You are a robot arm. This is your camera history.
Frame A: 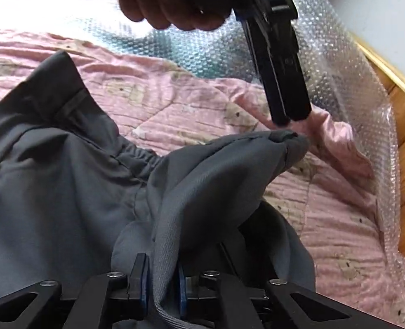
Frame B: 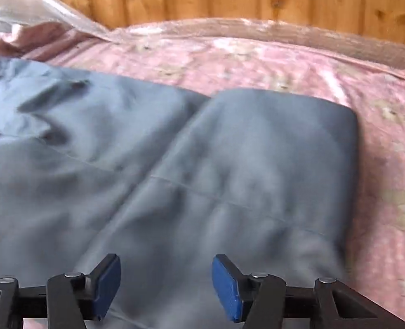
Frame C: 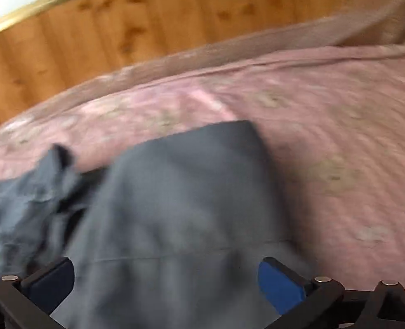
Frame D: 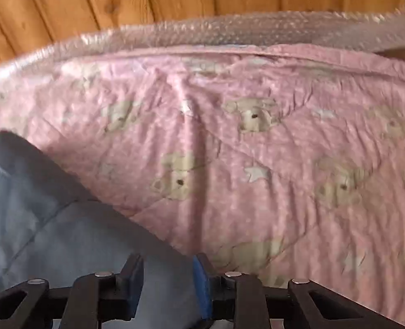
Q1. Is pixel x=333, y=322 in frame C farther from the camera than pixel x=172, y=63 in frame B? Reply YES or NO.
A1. NO

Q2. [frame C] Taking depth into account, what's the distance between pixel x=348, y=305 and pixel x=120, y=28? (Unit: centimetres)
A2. 46.1

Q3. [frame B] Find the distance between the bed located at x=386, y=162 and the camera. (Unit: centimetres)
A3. 27.5

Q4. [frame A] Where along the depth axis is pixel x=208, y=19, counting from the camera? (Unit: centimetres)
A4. 21.7

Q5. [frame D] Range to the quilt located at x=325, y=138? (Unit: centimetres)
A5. 28.4

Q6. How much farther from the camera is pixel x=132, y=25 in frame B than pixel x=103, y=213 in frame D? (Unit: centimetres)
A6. 34.7

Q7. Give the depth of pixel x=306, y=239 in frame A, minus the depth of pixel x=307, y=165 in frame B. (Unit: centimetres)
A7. 11.9

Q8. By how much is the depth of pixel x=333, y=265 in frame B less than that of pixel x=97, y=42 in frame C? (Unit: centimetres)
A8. 26.2

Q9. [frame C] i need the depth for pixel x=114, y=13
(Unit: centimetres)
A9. 41.3

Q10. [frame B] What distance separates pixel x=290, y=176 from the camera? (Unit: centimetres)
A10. 20.6

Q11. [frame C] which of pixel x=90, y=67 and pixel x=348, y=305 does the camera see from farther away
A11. pixel x=90, y=67

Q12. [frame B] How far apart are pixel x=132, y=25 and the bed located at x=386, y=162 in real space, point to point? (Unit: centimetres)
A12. 50.7

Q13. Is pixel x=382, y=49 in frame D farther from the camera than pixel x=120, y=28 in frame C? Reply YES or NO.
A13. NO

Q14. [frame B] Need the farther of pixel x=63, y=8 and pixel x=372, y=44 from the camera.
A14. pixel x=63, y=8

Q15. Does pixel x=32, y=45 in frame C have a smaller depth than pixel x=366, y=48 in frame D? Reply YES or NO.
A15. NO

